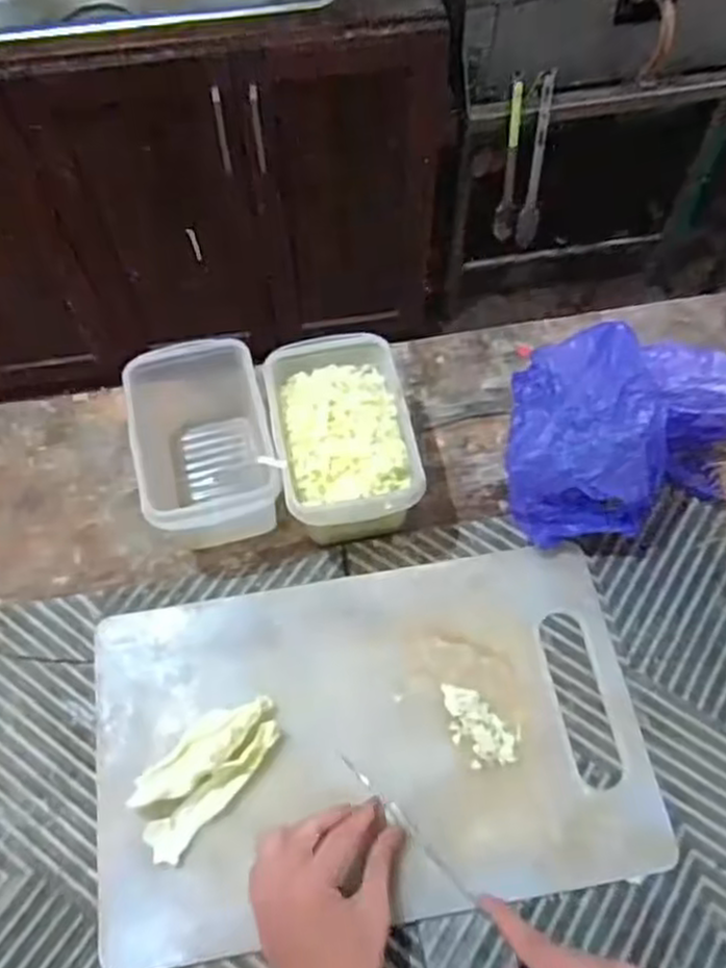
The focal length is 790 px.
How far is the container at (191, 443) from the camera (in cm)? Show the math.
Endpoints: (181, 343), (219, 545)
Real size ≈ 17.3 cm
Size in pixels = √((219 − 181)² + (545 − 343)²) = 206 px
Depth = focal length × real size ÷ size in pixels = 790 × 17.3 ÷ 206 = 66.3 cm
